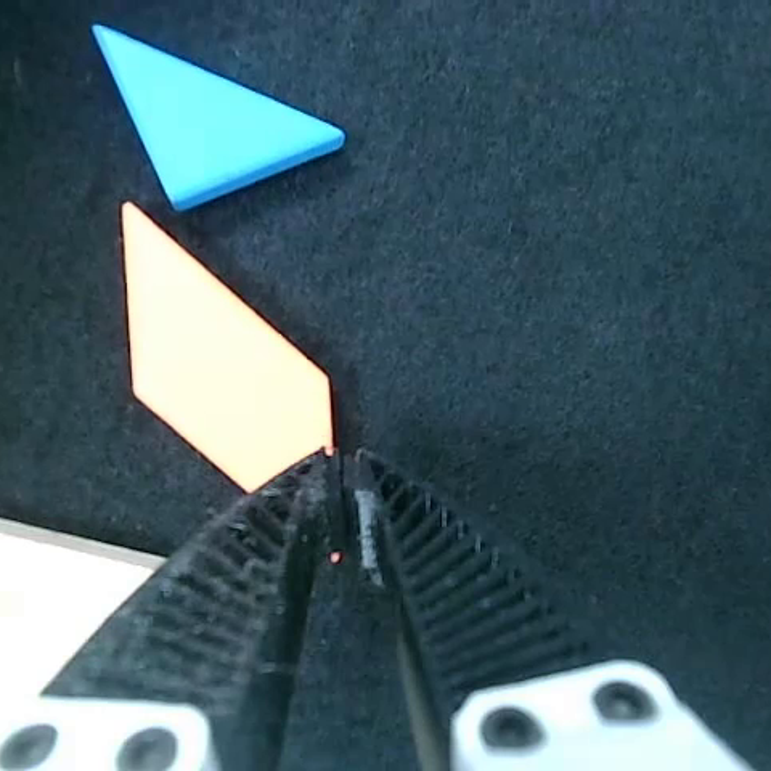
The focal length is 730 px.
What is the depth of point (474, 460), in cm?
14.8
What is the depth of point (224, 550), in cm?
10.2
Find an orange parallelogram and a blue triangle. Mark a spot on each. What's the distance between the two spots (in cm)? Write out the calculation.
Orange parallelogram: pixel (217, 362), depth ~ 13.8 cm
Blue triangle: pixel (211, 114), depth ~ 13.6 cm
Gap across the image ~ 4.6 cm
Depth gap = 13.8 - 13.6 = 0.2 cm
Total distance = sqrt(gap across the image**2 + depth gap**2) = sqrt(4.6**2 + 0.2**2) = 4.6 cm
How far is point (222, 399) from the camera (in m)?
0.14
